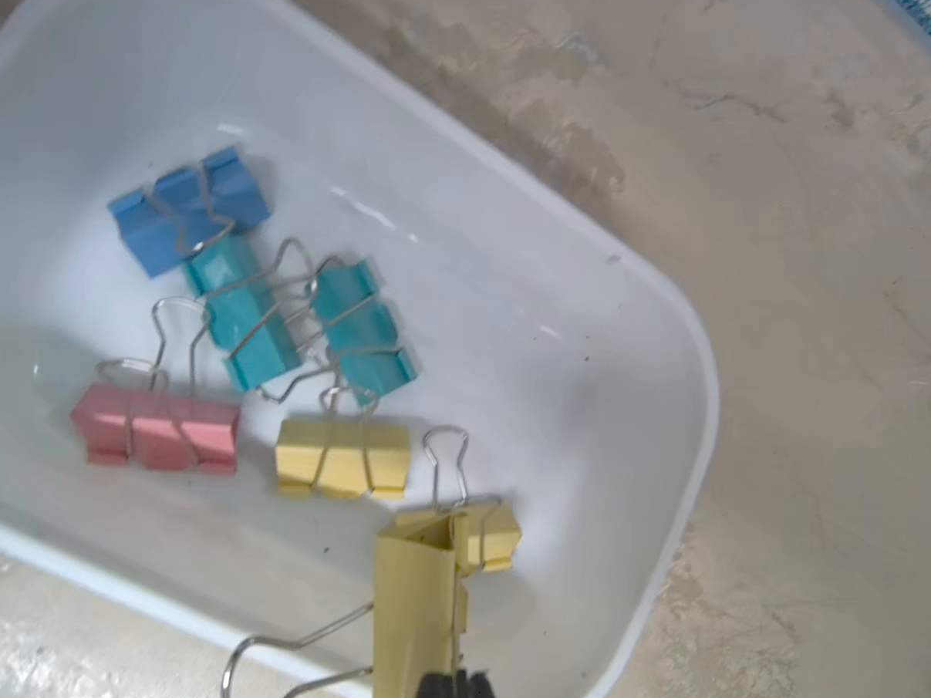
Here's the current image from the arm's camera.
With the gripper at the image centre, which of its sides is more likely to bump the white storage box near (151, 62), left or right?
Left
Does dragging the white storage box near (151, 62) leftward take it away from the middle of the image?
Yes
